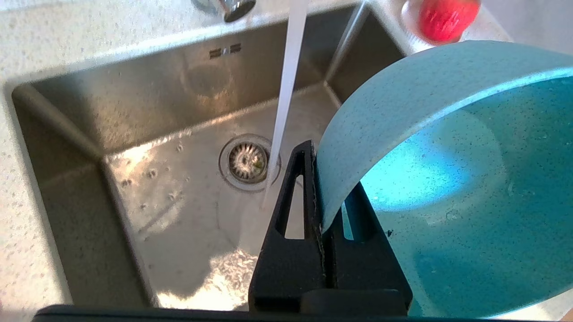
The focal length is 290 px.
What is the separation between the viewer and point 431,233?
0.571ft

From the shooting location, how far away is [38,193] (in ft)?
0.902

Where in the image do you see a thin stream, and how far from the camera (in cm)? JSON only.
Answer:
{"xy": [287, 89], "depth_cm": 24.9}

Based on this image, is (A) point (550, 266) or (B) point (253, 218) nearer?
(A) point (550, 266)

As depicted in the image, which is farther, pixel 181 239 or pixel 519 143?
pixel 181 239

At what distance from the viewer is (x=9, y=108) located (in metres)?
0.292

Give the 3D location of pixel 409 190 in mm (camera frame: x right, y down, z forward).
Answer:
(74, 15, 174)

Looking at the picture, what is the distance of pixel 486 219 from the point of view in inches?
6.48

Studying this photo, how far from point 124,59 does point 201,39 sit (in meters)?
0.094

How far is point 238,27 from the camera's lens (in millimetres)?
384

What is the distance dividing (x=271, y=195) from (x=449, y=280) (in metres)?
0.385

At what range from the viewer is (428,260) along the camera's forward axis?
16.9cm

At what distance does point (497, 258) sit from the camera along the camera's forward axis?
156 millimetres

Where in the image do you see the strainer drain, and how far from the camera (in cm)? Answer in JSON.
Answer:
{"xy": [248, 161], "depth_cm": 53.2}

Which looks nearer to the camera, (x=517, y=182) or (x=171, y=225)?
(x=517, y=182)

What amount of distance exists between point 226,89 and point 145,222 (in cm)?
25.1

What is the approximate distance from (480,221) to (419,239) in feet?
0.114

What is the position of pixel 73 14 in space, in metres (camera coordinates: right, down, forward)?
(-0.251, -0.177, 0.338)

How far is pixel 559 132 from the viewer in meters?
0.130
